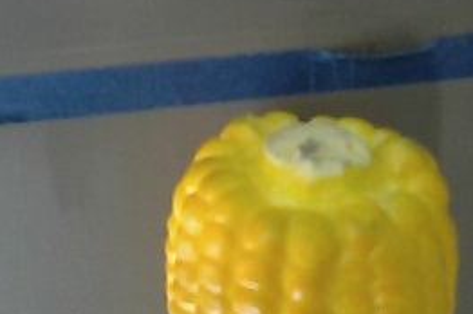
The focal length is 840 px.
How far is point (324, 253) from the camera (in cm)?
12.6
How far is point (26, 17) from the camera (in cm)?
14.9
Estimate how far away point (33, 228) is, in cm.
16.8
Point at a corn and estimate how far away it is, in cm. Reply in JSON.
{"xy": [311, 249], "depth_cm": 12.6}
